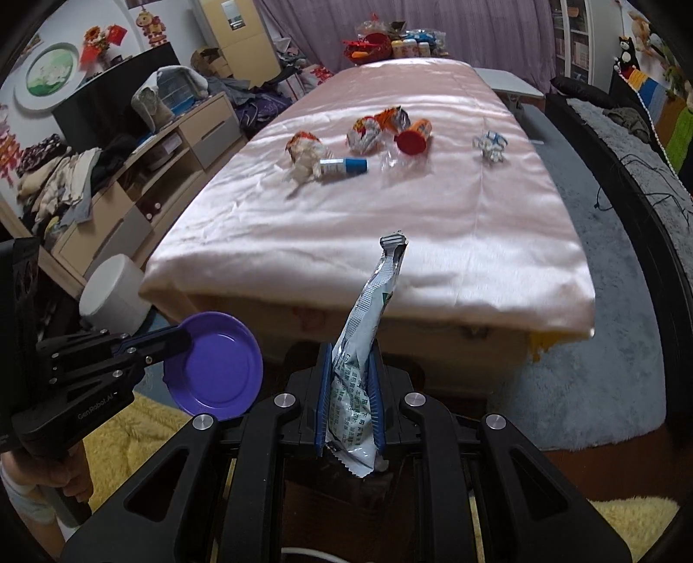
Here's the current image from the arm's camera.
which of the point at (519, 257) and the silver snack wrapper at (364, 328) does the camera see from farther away the point at (519, 257)
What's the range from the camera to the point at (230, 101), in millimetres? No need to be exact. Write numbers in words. one thousand four hundred sixty millimetres
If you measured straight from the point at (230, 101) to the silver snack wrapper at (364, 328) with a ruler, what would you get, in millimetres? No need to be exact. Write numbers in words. two thousand seventy-nine millimetres
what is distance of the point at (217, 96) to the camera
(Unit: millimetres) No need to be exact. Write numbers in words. one thousand three hundred eight millimetres
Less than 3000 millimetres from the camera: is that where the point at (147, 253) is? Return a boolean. true
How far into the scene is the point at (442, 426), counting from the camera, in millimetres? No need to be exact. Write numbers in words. sixty-two millimetres
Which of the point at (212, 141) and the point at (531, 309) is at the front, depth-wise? the point at (531, 309)
